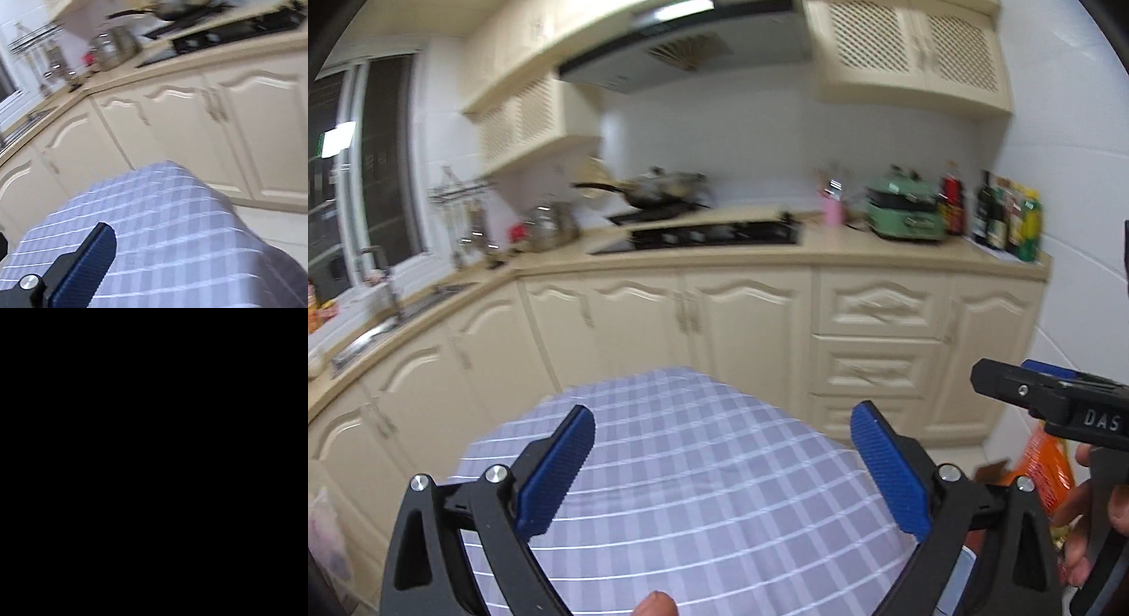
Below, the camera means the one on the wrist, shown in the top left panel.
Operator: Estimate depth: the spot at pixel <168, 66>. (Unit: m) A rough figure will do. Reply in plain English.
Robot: In camera coordinates, the spot at pixel <168, 66> has a depth of 1.02 meters.
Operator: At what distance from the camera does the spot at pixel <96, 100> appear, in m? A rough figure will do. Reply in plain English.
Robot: The camera sees the spot at pixel <96, 100> at a depth of 1.55 meters.
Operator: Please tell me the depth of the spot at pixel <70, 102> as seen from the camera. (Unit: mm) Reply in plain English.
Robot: The estimated depth of the spot at pixel <70, 102> from the camera is 1480 millimeters.
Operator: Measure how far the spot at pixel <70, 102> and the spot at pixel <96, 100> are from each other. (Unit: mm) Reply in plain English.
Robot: The direct distance between the spot at pixel <70, 102> and the spot at pixel <96, 100> works out to 157 millimeters.
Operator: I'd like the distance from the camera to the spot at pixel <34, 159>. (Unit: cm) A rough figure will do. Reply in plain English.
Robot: The z-distance from the camera to the spot at pixel <34, 159> is 136 centimeters.
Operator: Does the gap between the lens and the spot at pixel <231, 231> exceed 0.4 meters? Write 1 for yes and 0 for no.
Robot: 0
